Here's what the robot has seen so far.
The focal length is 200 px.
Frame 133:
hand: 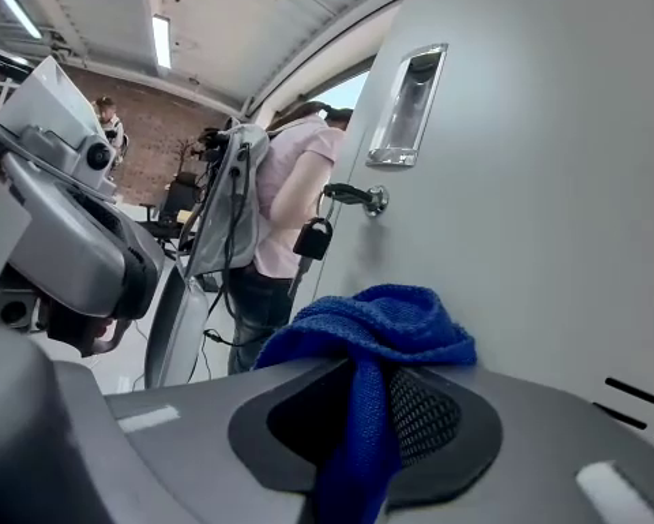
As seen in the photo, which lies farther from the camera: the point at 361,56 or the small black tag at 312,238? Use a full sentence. Between the point at 361,56 and the small black tag at 312,238, the greater distance from the camera belongs to the point at 361,56.
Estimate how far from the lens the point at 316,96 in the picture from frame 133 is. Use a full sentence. In camera coordinates, the point at 316,96 in the picture from frame 133 has a depth of 2.115 m.
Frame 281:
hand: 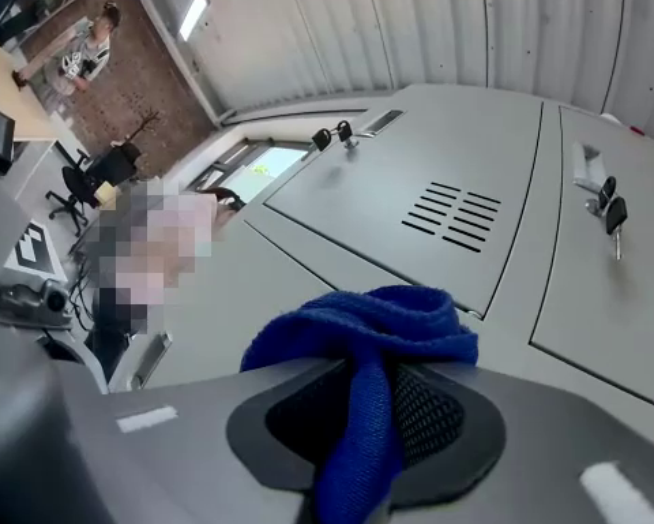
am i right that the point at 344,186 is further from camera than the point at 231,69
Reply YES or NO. NO
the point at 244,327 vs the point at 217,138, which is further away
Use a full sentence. Between the point at 244,327 and the point at 217,138, the greater distance from the camera belongs to the point at 217,138.
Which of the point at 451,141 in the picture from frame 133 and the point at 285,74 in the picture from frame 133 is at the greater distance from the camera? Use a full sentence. For the point at 451,141 in the picture from frame 133 versus the point at 285,74 in the picture from frame 133, the deeper object is the point at 285,74 in the picture from frame 133.
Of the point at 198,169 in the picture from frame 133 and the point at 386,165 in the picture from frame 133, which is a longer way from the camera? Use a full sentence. Of the point at 198,169 in the picture from frame 133 and the point at 386,165 in the picture from frame 133, the one farther from the camera is the point at 198,169 in the picture from frame 133.
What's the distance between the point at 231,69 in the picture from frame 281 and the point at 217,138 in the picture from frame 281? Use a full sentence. The distance of the point at 231,69 in the picture from frame 281 from the point at 217,138 in the picture from frame 281 is about 1.110 m.
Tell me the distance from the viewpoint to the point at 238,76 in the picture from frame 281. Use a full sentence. The point at 238,76 in the picture from frame 281 is at a depth of 2.334 m.
